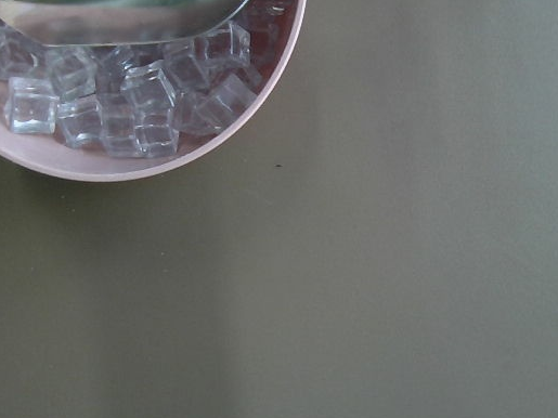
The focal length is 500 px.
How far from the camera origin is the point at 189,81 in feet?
0.910

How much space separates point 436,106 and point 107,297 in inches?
10.13

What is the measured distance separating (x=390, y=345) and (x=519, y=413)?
10.1 cm

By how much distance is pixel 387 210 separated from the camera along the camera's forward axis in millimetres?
337

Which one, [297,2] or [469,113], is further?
[469,113]

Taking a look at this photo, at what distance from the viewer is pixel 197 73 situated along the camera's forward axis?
27.6 cm

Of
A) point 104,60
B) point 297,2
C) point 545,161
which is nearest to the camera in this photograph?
point 297,2

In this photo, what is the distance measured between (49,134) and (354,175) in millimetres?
188

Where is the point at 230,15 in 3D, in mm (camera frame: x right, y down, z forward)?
(-24, -95, 248)

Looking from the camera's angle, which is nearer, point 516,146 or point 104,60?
point 104,60

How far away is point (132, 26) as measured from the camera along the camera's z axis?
0.846 feet

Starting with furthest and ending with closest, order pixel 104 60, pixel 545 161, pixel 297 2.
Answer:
pixel 545 161 → pixel 104 60 → pixel 297 2

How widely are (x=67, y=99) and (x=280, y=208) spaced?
14.4 cm

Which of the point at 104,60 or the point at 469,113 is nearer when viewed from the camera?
the point at 104,60

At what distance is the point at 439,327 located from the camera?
338mm

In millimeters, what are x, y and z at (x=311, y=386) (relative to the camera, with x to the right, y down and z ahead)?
(22, 122, 342)

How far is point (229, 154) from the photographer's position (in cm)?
34.0

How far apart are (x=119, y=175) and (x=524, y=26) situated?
27.7cm

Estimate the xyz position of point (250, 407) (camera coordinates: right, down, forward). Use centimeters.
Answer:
(-1.9, 13.8, 34.4)

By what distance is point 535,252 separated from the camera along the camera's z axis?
1.098 feet

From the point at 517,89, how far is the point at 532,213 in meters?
0.084

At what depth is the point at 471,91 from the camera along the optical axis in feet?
1.095

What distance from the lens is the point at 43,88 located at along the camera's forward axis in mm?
281
